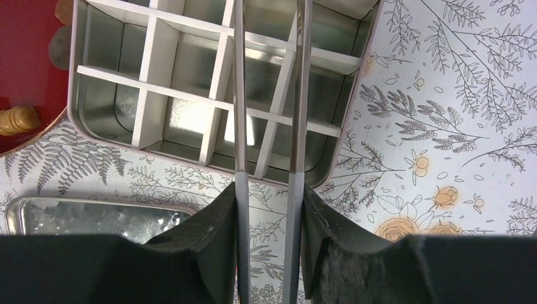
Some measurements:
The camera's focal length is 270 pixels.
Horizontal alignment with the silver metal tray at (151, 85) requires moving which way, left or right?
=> left
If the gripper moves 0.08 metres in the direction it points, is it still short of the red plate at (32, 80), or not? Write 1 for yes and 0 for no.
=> 1
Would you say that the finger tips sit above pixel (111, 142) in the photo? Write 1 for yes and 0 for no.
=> 0
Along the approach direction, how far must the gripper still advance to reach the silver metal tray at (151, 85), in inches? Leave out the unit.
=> 2.7
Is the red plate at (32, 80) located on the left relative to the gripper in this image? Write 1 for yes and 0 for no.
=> 1
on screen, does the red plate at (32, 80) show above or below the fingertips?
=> above
